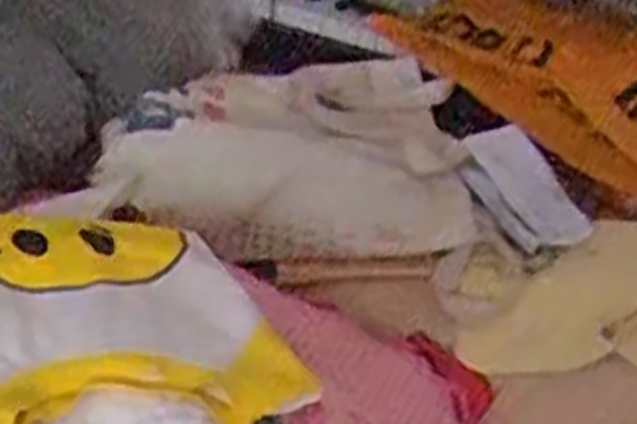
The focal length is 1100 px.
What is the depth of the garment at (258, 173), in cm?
102.9
